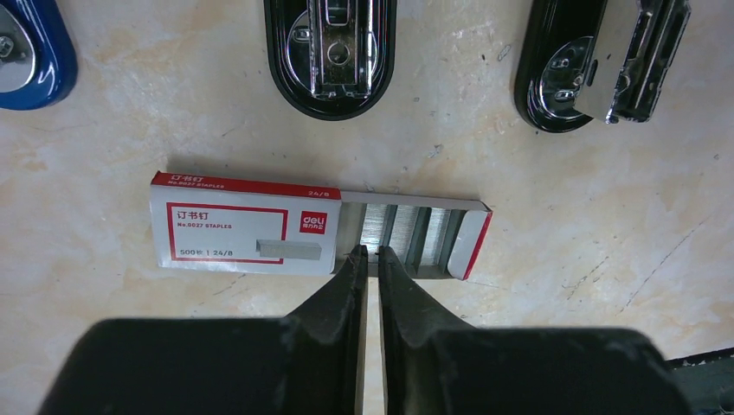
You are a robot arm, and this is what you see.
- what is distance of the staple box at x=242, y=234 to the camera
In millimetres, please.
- roughly 144 millimetres
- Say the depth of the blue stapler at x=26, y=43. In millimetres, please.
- roughly 108 millimetres
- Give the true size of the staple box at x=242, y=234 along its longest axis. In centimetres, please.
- roughly 13.3 centimetres
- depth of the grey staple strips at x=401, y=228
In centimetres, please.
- roughly 16.1 centimetres
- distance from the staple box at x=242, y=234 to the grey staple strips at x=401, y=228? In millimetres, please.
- roughly 65 millimetres
